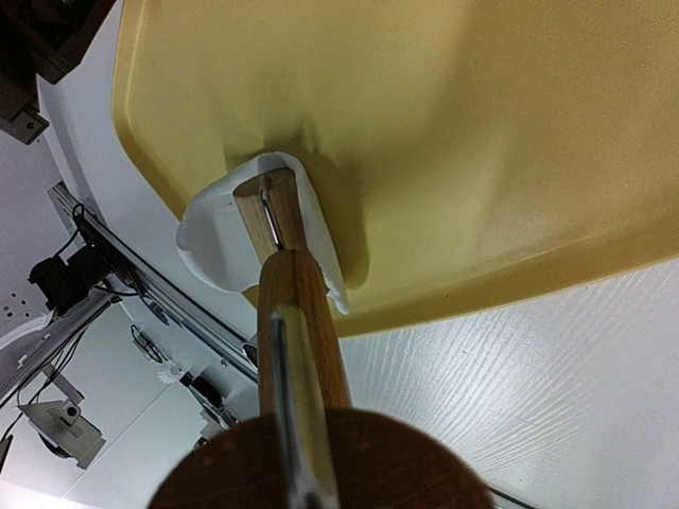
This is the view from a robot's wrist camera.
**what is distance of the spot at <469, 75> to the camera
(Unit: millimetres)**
89 mm

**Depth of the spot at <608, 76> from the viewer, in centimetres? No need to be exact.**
6 cm

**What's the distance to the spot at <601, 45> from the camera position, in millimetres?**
61 mm

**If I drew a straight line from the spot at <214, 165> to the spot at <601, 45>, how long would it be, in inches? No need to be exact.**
7 in

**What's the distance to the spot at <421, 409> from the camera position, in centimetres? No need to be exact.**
24 cm

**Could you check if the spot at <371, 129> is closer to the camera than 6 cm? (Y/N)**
N

